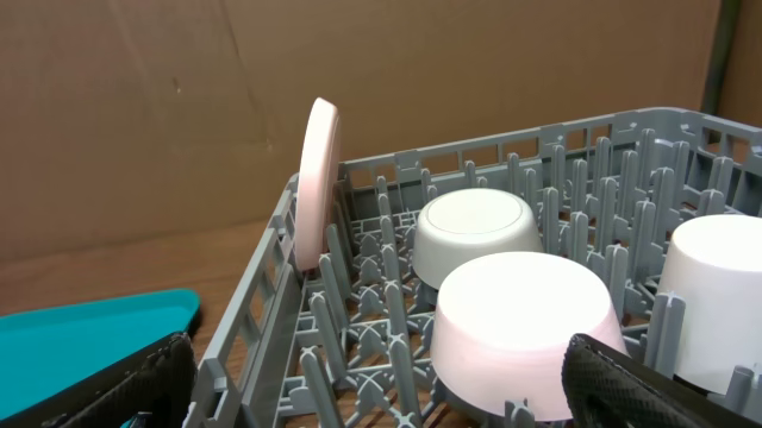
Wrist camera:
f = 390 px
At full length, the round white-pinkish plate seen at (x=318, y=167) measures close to 15.8 cm.
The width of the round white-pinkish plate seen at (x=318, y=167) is 3.1 cm.
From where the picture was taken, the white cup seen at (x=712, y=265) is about 20.1 cm away.
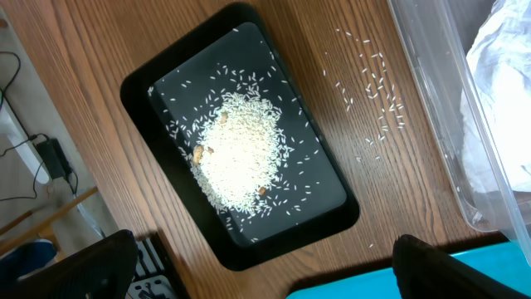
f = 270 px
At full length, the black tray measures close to 28.7 cm.
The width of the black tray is 19.3 cm.
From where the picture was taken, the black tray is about 31.5 cm away.
